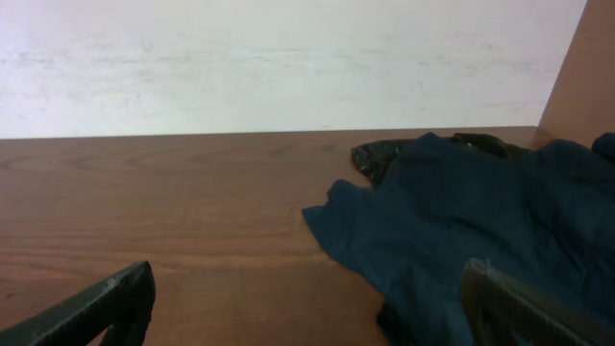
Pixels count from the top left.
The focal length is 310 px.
How far is the navy cloth at (464, 205) from my fingertips in centimeters? Round it.
=> 30
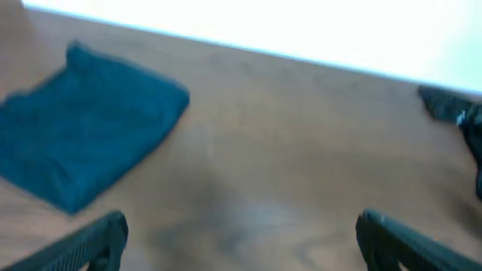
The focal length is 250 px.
How far is the navy cloth at (83, 127) from my fingertips in centimeters? Round it.
=> 40
